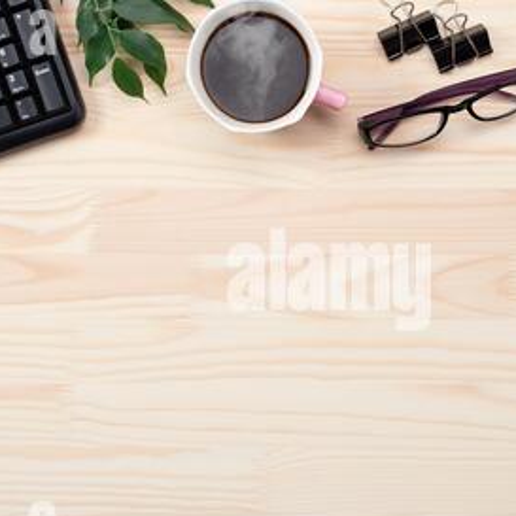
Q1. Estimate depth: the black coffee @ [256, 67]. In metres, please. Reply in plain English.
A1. In this image, the depth of the black coffee @ [256, 67] is roughly 0.892 metres.

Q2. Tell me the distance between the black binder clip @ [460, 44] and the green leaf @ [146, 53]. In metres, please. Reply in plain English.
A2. The vector from the black binder clip @ [460, 44] to the green leaf @ [146, 53] has a length of 0.214 metres.

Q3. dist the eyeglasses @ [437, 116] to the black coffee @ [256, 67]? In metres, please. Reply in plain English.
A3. distance from the eyeglasses @ [437, 116] to the black coffee @ [256, 67] is roughly 0.132 metres

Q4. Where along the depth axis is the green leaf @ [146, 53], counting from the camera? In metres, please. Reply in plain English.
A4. The green leaf @ [146, 53] is at a depth of 0.915 metres.

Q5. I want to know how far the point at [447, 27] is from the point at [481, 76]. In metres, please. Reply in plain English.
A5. Measured point to point, the point at [447, 27] and the point at [481, 76] are 0.042 metres apart.

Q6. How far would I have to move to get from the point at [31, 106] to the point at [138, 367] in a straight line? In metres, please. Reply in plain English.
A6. The point at [138, 367] lies at a distance from the point at [31, 106] of about 0.192 metres.

